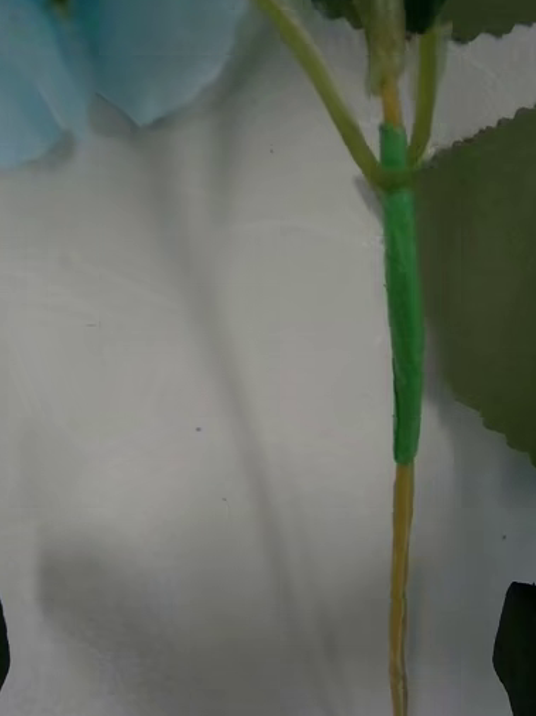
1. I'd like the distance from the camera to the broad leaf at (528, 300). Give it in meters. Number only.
0.115
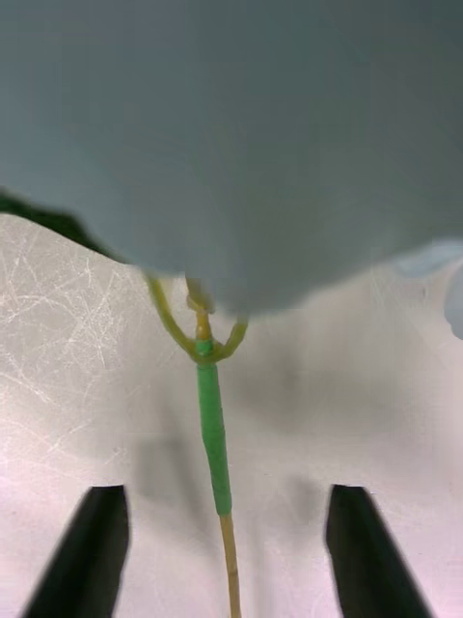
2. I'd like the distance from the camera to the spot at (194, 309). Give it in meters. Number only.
0.108
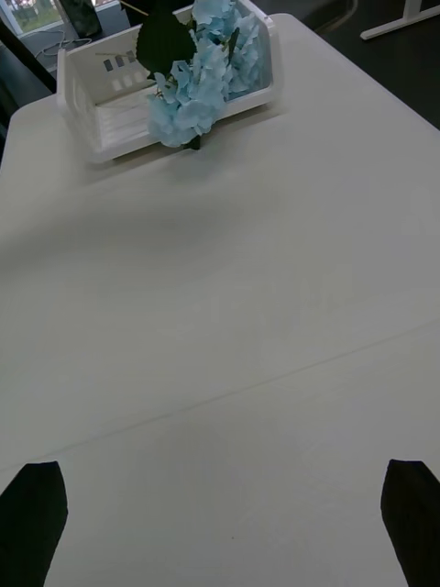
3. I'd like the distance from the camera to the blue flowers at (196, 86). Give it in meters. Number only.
0.533
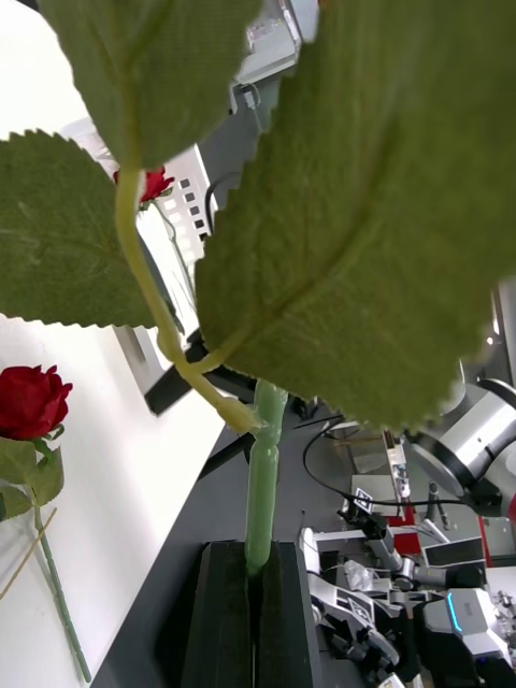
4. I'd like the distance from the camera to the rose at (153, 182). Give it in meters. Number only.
0.649
